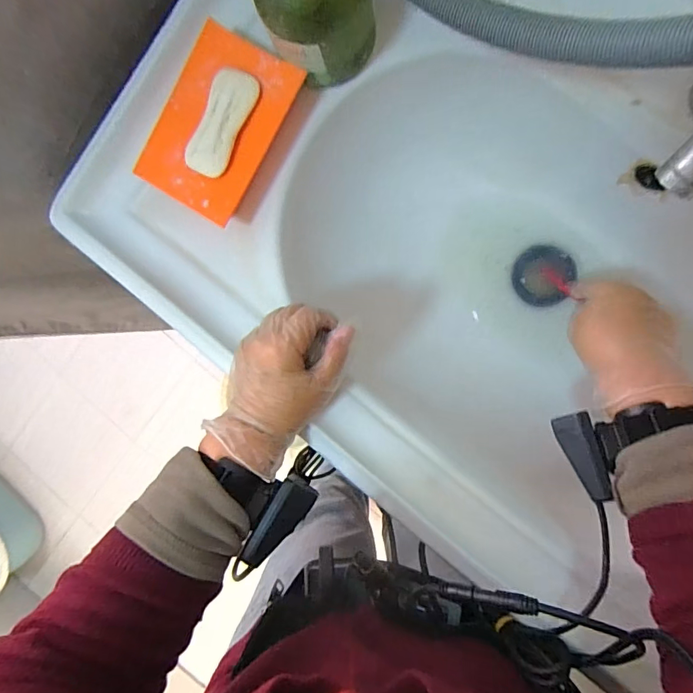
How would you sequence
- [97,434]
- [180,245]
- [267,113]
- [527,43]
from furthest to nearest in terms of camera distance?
[97,434], [180,245], [267,113], [527,43]

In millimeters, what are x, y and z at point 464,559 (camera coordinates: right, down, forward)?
(98, 178, 368)

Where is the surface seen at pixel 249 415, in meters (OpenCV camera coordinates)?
(-0.075, 0.052, 0.338)

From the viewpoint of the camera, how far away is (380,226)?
0.47 meters

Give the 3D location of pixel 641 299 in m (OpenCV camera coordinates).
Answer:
(0.255, -0.041, 0.381)

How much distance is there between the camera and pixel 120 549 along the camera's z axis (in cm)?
28.2

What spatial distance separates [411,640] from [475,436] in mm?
200

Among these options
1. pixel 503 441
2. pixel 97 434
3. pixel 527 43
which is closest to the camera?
pixel 527 43

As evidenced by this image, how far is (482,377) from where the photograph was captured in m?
0.48

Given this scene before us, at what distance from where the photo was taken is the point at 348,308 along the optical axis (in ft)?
1.50

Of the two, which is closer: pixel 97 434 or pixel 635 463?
pixel 635 463

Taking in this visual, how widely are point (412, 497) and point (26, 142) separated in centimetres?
46.0

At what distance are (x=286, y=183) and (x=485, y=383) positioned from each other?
289mm

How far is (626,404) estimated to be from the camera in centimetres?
33.1

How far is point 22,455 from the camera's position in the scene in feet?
4.40

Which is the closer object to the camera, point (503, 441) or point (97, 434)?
point (503, 441)

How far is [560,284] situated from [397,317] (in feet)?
0.60

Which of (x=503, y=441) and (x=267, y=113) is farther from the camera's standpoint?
(x=503, y=441)

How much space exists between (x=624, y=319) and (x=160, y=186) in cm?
40.8

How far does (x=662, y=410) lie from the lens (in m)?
0.31

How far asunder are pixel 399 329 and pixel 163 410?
3.312 feet

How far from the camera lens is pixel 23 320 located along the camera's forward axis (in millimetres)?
534

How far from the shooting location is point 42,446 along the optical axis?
1.35 metres
